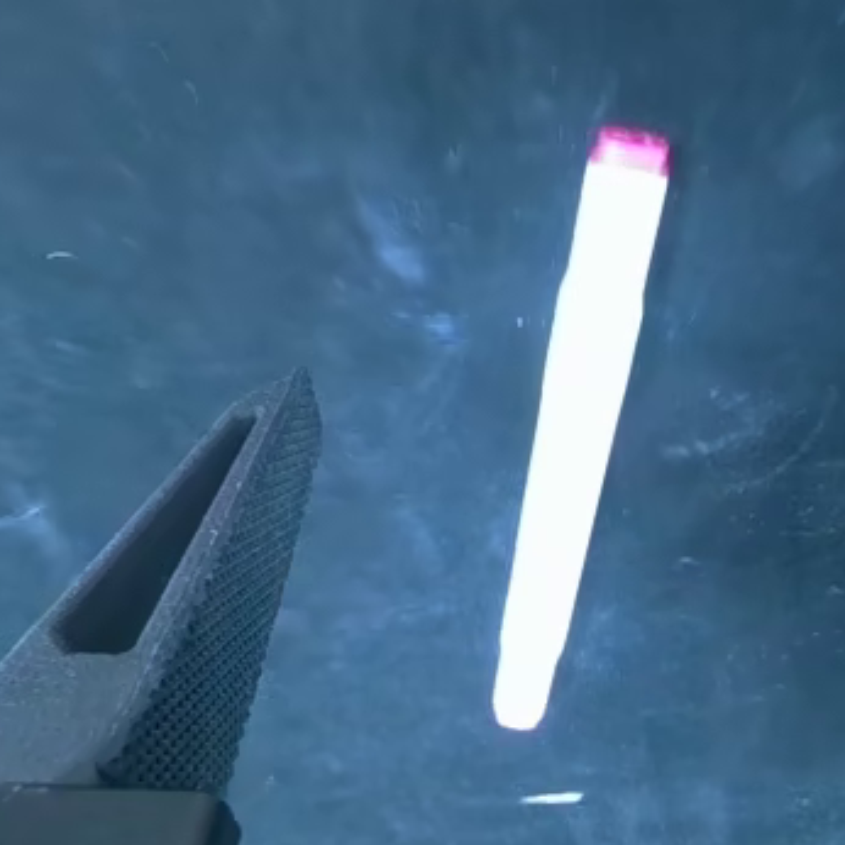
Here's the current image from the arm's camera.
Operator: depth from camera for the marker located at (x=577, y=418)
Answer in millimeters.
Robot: Approx. 165 mm.
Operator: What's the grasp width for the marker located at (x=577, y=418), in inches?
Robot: Approx. 0.7 in.
